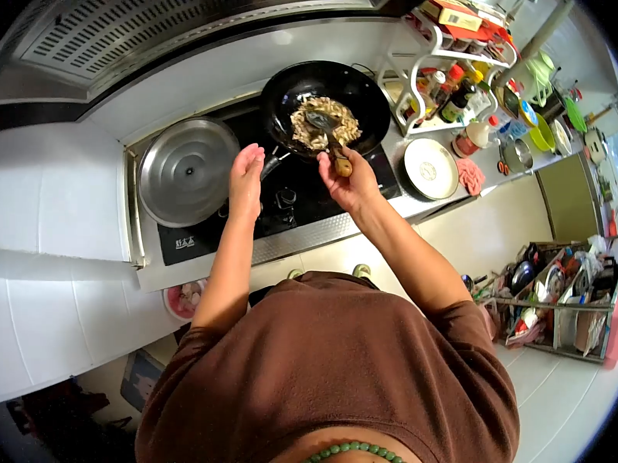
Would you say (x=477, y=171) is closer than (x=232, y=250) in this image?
No

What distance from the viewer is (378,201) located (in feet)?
1.118

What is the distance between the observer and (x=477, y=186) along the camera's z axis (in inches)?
26.05

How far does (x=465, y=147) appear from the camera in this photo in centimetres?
63.1

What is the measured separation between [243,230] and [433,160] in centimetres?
62.8

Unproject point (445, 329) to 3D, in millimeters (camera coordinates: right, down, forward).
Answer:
(181, 127, 255)

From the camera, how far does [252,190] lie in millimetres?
377

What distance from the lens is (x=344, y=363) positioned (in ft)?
0.683

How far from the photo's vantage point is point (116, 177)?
1.866 ft

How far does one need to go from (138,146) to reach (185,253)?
44.9 centimetres

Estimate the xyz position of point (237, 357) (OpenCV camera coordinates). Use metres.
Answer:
(-0.076, 0.139, 0.226)

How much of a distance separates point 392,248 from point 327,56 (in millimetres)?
701

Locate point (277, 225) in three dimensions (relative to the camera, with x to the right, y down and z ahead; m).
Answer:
(-0.086, -0.017, 0.642)

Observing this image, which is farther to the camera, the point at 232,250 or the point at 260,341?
the point at 232,250

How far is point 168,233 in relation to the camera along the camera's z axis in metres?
0.610

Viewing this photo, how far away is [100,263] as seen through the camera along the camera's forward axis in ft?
2.601

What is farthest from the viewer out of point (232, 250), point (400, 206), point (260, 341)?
point (400, 206)

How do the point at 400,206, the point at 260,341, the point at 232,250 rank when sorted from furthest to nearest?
the point at 400,206
the point at 232,250
the point at 260,341

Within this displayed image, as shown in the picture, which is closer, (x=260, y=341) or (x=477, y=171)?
(x=260, y=341)

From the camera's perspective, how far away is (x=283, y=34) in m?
0.629

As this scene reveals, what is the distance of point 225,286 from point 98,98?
54.2cm

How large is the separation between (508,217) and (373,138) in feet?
8.996

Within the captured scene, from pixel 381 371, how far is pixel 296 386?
0.081m
